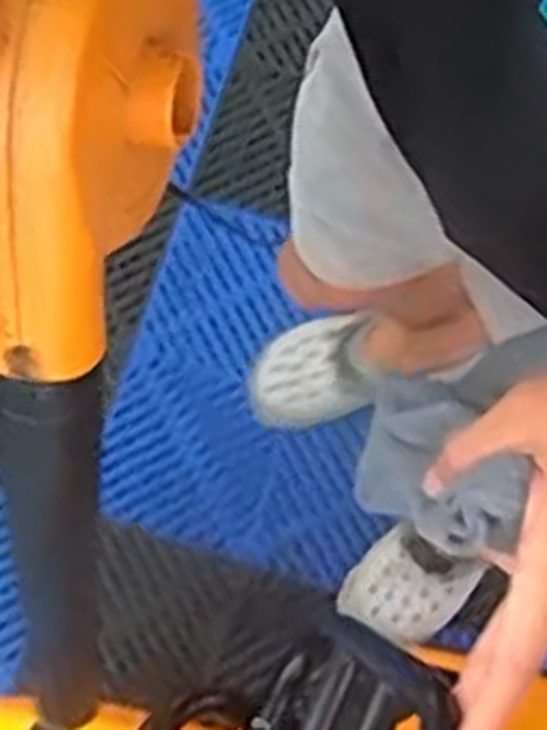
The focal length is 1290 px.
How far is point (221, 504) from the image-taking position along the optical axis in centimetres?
148.0

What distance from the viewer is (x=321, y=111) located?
0.791 metres

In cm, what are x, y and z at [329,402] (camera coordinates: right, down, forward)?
(6.3, 4.1, 144.0)

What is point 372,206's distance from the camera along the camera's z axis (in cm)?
79.9

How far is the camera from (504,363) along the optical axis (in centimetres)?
58.6

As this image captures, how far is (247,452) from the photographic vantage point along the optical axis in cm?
149.4

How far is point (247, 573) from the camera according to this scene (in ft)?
4.788

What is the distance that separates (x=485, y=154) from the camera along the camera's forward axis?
0.601m

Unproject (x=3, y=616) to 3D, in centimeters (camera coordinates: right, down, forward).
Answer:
(-29.7, 27.5, 145.7)

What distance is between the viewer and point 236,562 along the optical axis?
1.464 m

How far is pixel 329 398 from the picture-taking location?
1.436 meters

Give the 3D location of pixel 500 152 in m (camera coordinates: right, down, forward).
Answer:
(0.106, -0.100, 0.596)

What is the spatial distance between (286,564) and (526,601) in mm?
993

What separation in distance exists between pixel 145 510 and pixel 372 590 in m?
0.270
